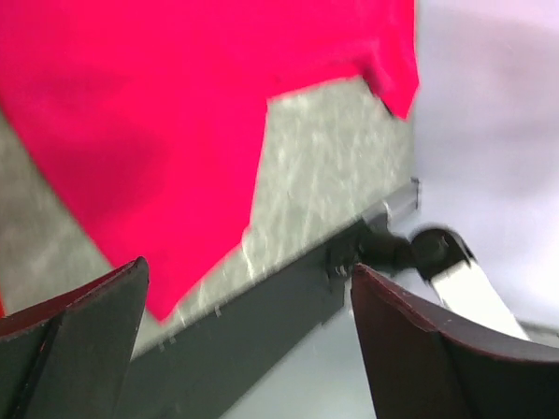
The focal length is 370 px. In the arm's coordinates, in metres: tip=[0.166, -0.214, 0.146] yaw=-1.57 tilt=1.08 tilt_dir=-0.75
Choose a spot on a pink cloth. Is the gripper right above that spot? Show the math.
Pink cloth: at (135, 100)
Spot straight below the gripper: (88, 229)
Gap right in the image: about 0.035 m
Gap up in the image: about 0.082 m
Image right, in the arm's axes = (cos(yaw), sin(yaw)) = (cos(-1.57), sin(-1.57)) = (0.001, -1.000)
Image up, in the arm's axes = (-sin(yaw), cos(yaw)) = (1.000, 0.001)
Move = gap right * image right + gap up * image up = 0.035 * (0.001, -1.000) + 0.082 * (1.000, 0.001) = (0.082, -0.035) m
Target = tip + move = (0.166, -0.214) + (0.082, -0.035) = (0.248, -0.249) m
Length of the move = sqrt(0.082^2 + (-0.035)^2) = 0.089 m
Lined up (within 0.02 m)? 0.089 >= 0.02, so no
